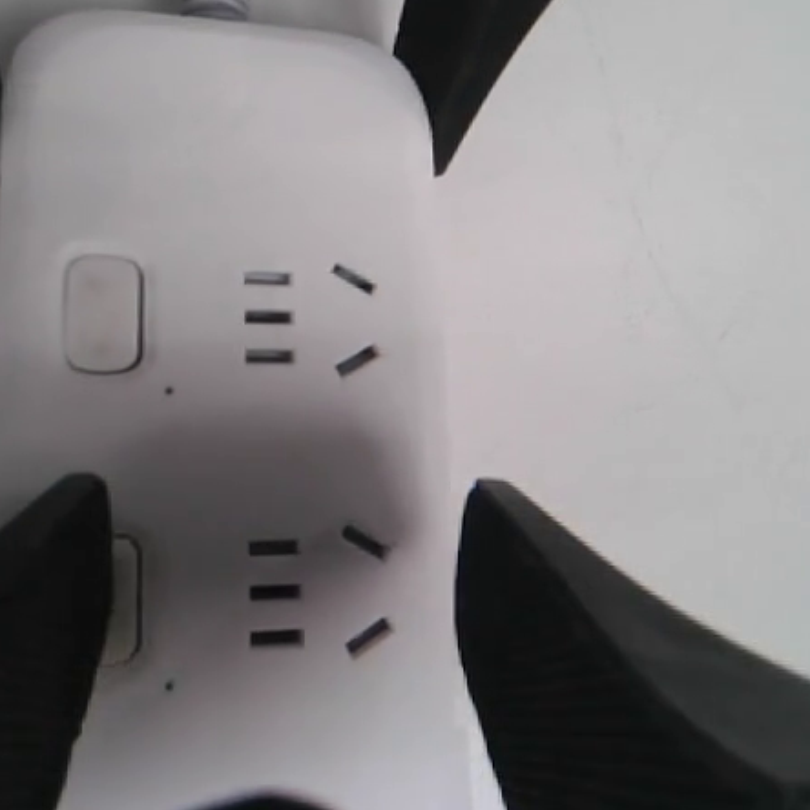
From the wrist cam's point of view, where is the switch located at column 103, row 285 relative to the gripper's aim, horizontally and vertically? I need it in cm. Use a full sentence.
The alignment correction needed for the switch located at column 103, row 285 in the gripper's own frame is 2.7 centimetres left and 3.4 centimetres up.
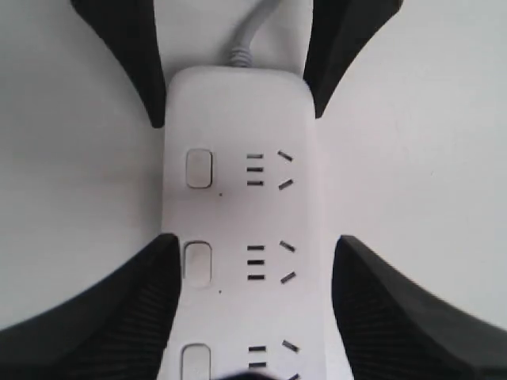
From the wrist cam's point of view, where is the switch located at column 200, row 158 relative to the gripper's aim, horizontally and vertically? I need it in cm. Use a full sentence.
The alignment correction needed for the switch located at column 200, row 158 in the gripper's own frame is 2.4 centimetres left and 1.9 centimetres up.
